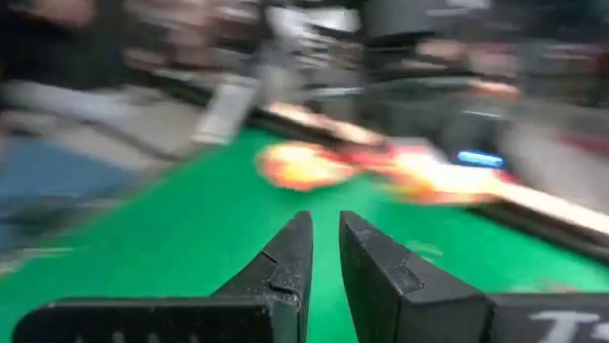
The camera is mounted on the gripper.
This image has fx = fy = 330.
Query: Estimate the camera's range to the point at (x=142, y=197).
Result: About 489 millimetres
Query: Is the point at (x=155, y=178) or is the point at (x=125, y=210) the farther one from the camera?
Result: The point at (x=155, y=178)
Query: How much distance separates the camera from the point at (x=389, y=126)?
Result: About 313 millimetres
